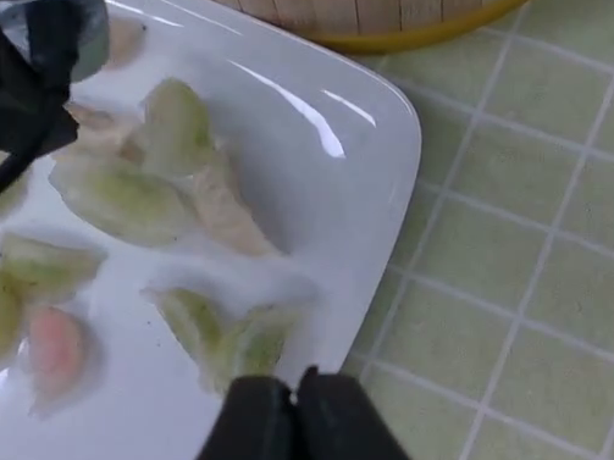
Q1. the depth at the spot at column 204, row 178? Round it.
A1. 47 cm

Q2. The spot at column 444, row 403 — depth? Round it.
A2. 45 cm

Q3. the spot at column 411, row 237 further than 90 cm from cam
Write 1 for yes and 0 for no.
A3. 0

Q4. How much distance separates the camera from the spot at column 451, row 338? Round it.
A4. 45 cm

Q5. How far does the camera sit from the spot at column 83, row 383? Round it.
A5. 46 cm

